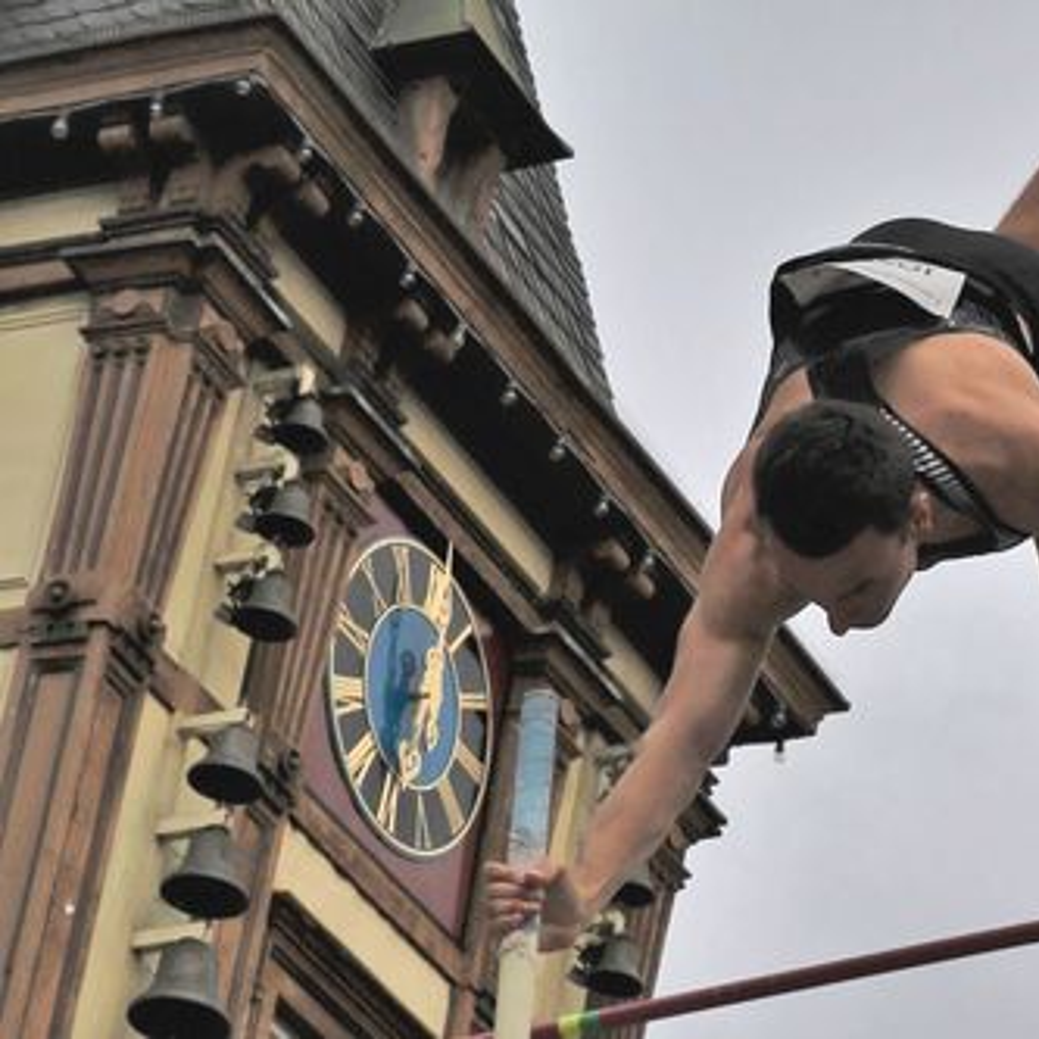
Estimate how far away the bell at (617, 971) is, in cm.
2506.2
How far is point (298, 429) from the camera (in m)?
23.148
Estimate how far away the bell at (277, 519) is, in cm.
2282.8
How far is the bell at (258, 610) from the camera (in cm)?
2245.3
